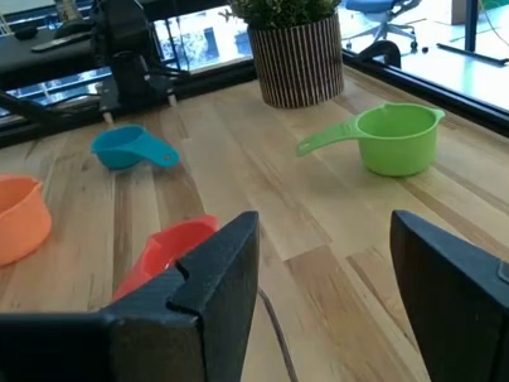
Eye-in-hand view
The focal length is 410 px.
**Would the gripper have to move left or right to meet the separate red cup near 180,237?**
Horizontally, the separate red cup near 180,237 is offset from the gripper to the left.

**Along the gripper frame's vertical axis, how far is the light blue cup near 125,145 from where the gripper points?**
In the gripper frame, the vertical correction needed to align with the light blue cup near 125,145 is 10.2 centimetres down.

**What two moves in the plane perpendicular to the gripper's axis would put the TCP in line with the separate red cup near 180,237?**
Aligning the claw with the separate red cup near 180,237 in the gripper's own frame takes 9.9 centimetres to the left and 11.8 centimetres down.

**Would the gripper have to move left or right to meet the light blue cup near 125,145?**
Horizontally, the light blue cup near 125,145 is offset from the gripper to the left.

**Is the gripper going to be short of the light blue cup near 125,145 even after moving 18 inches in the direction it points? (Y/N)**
N

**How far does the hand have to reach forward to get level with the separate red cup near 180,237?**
Measured along the approach axis, the fingertips are short of the separate red cup near 180,237 by 18.6 centimetres.

